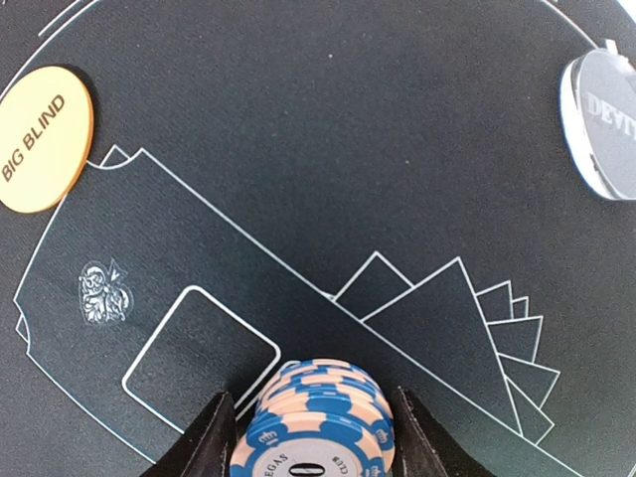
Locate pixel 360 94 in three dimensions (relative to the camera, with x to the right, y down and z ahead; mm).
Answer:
(14, -40, 91)

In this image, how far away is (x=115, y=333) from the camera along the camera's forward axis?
91mm

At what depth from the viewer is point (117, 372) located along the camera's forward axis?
9.2 cm

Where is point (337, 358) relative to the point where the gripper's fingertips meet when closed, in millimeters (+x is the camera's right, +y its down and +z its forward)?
(7, -17, 1)

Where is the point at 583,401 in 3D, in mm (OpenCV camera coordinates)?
(118, 71, 102)

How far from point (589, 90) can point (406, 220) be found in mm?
87

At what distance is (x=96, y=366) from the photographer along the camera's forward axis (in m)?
0.09

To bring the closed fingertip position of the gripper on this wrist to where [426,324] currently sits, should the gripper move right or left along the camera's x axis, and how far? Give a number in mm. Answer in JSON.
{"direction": "right", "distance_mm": 33}

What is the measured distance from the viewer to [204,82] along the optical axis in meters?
0.09

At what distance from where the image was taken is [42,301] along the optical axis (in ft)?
0.29

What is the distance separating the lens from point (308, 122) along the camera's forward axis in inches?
3.57

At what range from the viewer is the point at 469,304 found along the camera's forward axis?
0.10m

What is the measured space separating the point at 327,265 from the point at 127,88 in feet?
0.26

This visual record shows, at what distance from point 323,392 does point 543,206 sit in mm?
90

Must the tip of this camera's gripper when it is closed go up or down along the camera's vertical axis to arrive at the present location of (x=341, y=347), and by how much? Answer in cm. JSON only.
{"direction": "up", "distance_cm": 2.0}

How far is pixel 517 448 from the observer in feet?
0.33

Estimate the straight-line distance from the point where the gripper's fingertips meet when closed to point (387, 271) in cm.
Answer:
4.7

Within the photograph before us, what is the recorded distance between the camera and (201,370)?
9.3 centimetres

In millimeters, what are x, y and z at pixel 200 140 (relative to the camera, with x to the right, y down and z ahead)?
(-30, -26, 89)

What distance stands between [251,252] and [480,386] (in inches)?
3.40

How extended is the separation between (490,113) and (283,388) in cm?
10.1

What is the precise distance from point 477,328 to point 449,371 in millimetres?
16
